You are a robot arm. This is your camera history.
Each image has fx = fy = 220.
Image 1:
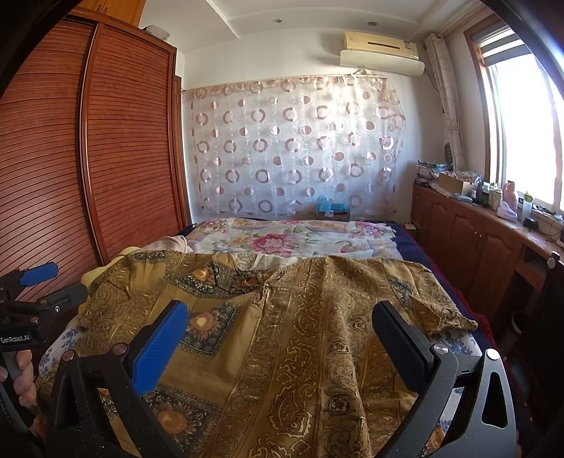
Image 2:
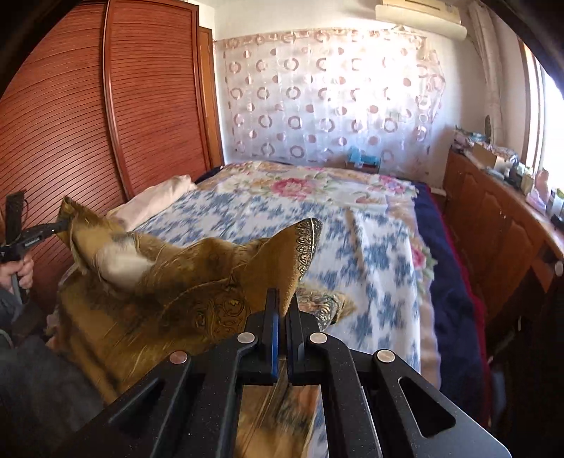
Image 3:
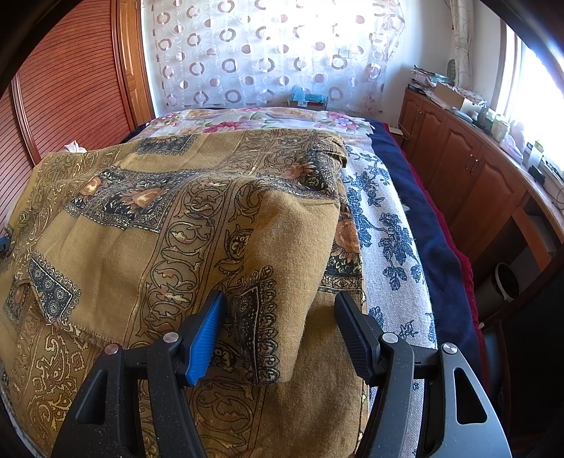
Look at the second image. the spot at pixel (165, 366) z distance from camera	6cm
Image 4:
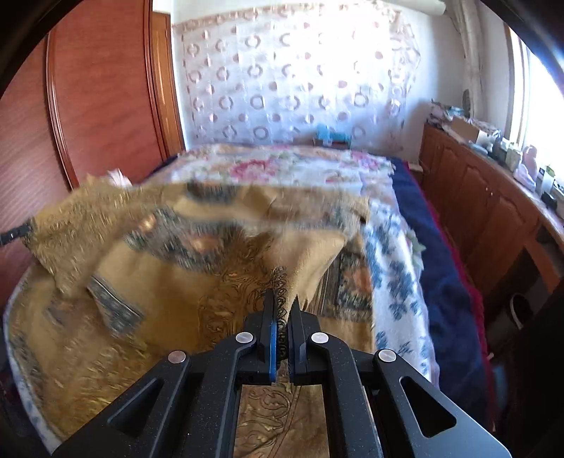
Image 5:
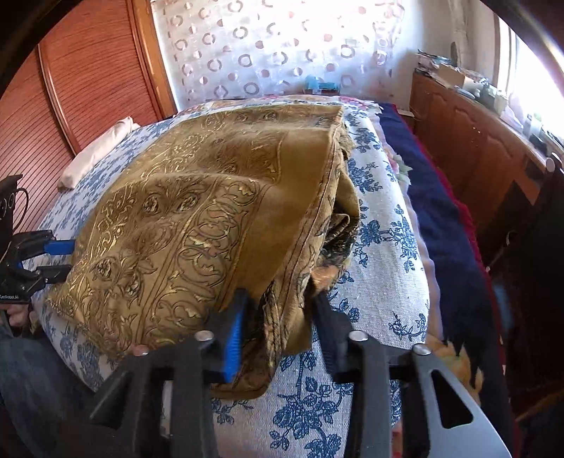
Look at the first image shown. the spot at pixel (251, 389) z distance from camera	19cm
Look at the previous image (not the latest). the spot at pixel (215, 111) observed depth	183cm
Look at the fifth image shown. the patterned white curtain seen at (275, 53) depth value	142cm
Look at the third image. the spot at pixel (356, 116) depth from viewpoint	163cm
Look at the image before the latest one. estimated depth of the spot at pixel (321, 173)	107cm
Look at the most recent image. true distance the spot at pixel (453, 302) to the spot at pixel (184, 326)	46cm
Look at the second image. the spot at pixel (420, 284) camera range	58cm
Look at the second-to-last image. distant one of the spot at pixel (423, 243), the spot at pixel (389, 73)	the spot at pixel (389, 73)
